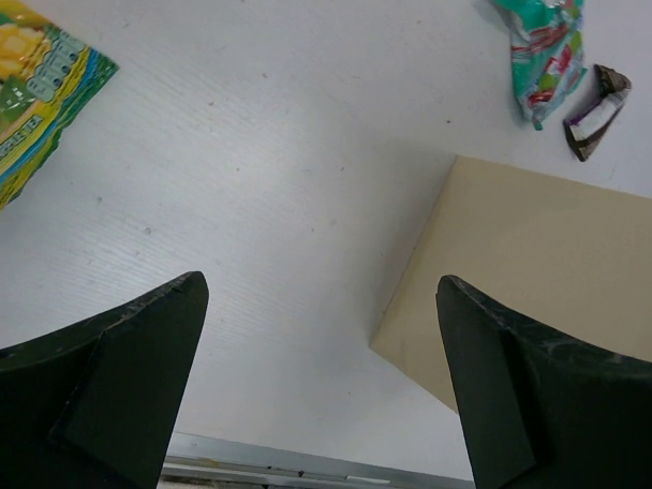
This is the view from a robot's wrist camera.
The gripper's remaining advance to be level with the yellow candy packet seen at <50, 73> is 11 cm.
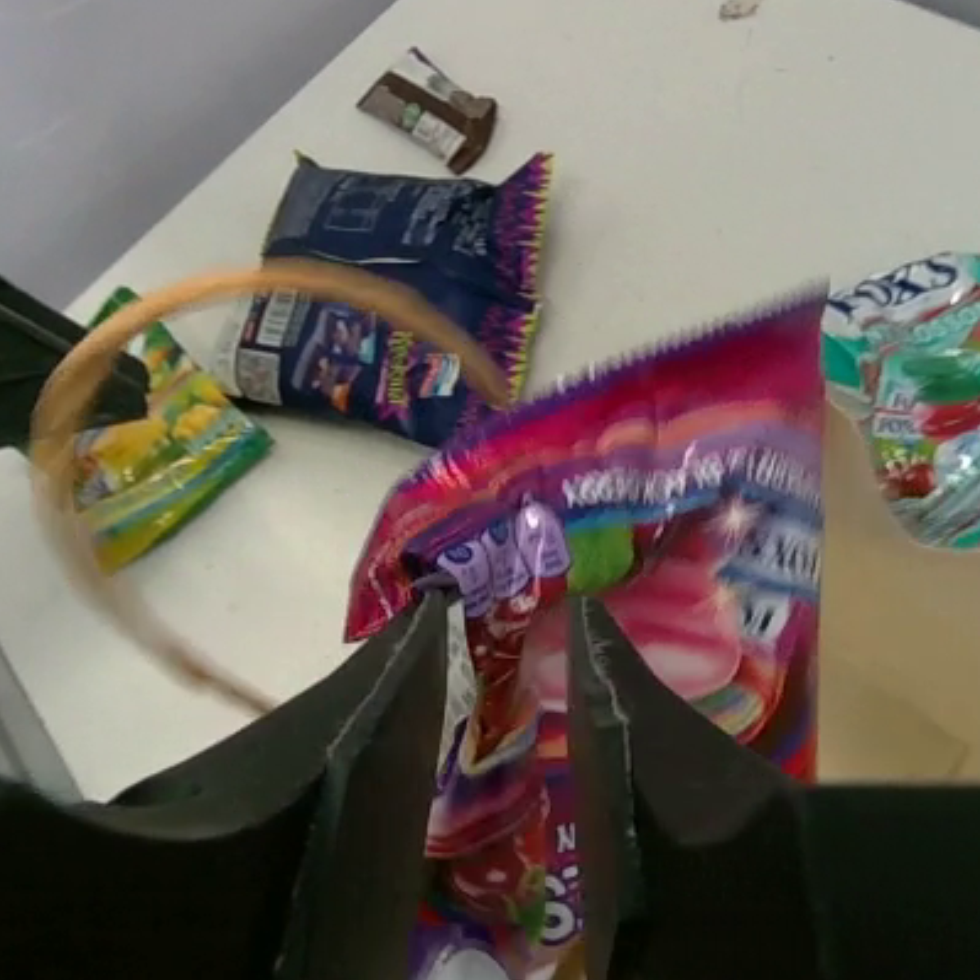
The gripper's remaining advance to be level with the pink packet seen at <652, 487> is 2 cm.
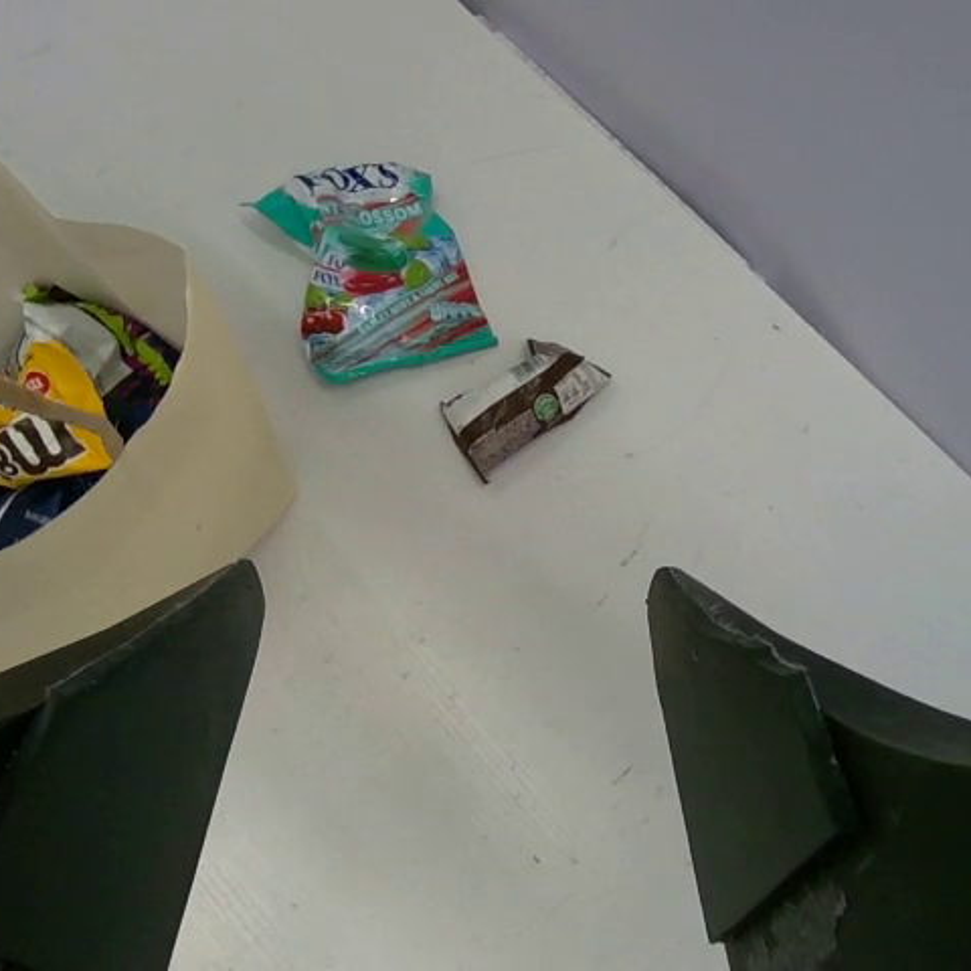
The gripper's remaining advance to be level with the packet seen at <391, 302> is 34 cm.
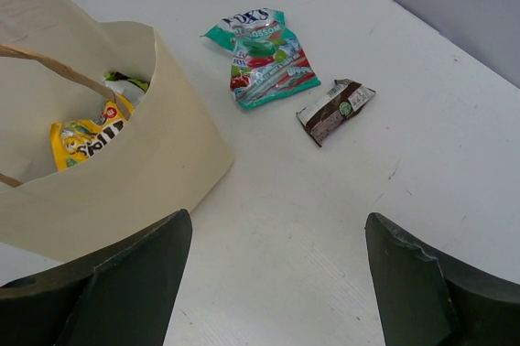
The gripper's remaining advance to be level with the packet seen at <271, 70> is 36 cm.
